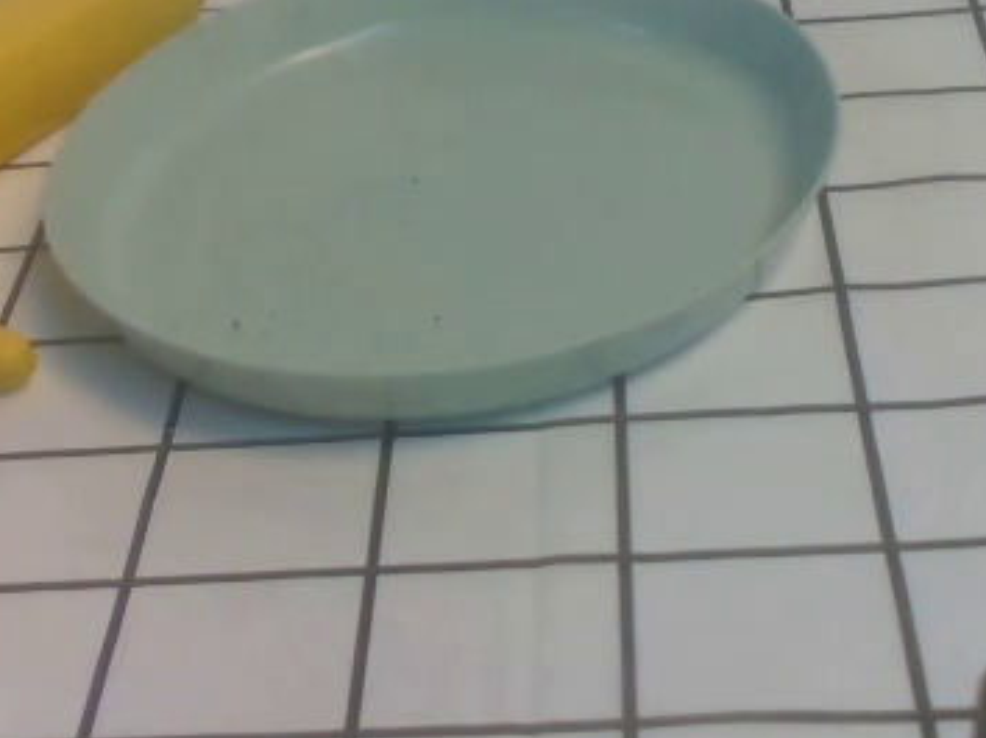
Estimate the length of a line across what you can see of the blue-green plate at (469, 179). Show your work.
Real size ≈ 18.1 cm
Opposite edges: (49, 229), (835, 142)
Size in the image = √((835 − 49)² + (229 − 142)²) = 791 px
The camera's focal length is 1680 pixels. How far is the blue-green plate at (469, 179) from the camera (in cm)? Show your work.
Distance = focal length × real size / size in the image = 1680 × 18.1 / 791 = 38.4 cm
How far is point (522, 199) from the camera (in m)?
0.400
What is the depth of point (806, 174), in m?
0.380
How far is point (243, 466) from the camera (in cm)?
34.7
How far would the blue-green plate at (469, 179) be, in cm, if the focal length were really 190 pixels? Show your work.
Distance = focal length × real size / size in the image = 190 × 18.1 / 791 = 4.3 cm
